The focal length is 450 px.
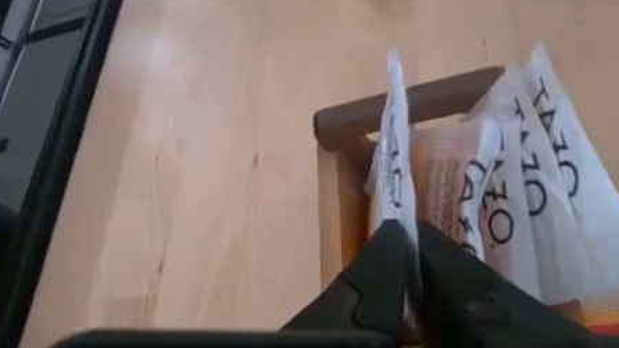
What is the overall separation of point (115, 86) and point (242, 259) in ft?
0.583

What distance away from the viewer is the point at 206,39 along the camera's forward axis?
0.309 metres

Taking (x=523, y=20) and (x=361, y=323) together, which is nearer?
(x=361, y=323)

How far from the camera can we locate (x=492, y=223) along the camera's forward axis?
112 mm

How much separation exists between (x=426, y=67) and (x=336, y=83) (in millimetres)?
50

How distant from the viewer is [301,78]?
260mm

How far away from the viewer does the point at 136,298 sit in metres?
0.247

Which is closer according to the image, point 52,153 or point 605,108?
point 605,108

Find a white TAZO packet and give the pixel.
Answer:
(394,149)

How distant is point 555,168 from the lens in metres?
0.108

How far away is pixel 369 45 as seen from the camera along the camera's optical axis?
24.8 cm

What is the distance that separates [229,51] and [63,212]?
146 millimetres

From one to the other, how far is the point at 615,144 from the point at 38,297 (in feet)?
1.032

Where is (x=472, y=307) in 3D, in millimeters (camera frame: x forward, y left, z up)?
(64, -24, -20)

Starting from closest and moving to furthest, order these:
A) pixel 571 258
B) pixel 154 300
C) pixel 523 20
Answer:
pixel 571 258 < pixel 523 20 < pixel 154 300

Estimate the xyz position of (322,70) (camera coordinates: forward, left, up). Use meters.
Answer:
(0.255, -0.008, 0.059)

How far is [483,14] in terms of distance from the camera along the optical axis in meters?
0.224

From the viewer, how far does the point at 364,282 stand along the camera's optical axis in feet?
0.240
